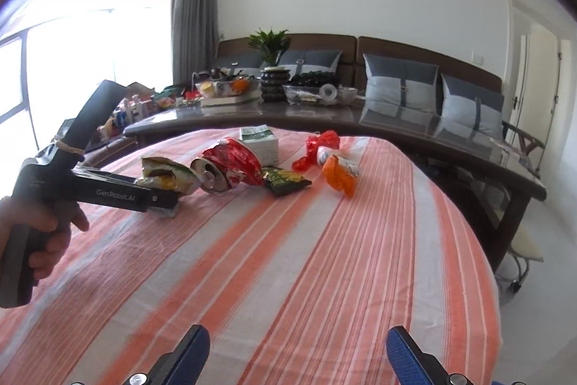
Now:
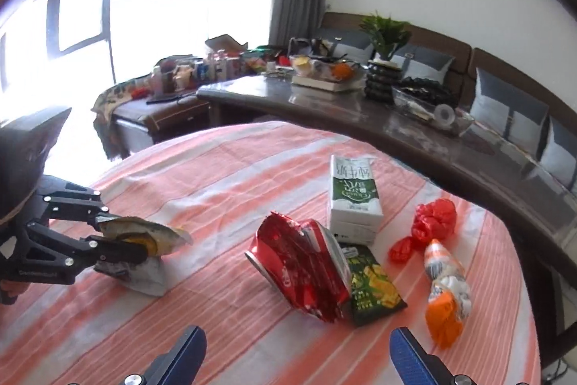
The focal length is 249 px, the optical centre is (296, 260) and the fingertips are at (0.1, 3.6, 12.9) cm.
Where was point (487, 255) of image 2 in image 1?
[374, 155]
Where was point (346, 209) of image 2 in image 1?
[252, 142]
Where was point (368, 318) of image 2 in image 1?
[282, 188]
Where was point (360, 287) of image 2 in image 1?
[272, 175]
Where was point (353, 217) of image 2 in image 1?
[258, 145]
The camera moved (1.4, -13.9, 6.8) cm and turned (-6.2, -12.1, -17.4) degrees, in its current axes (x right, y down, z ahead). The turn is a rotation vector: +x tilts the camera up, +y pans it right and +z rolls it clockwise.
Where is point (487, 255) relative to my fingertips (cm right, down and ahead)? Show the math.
In image 1: (374, 155)
Lens distortion: too large to triangulate
Depth by eye ≈ 22.9 cm
Right of the camera ≈ 22.7 cm
Down from the camera ≈ -0.7 cm
Offset = (right, down, depth) − fingertips = (22.7, -0.7, 22.9) − (0.1, 3.6, 12.9) = (22.6, -4.3, 10.0) cm
Between the fingers? no
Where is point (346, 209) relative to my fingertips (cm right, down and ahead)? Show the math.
In image 1: (252, 142)
Lens distortion: too large to triangulate
Depth by eye ≈ 20.0 cm
Right of the camera ≈ 4.2 cm
Down from the camera ≈ -4.2 cm
Offset = (right, down, depth) − fingertips = (4.2, -4.2, 20.0) − (0.1, 3.6, 12.9) = (4.1, -7.8, 7.1) cm
Between the fingers? no
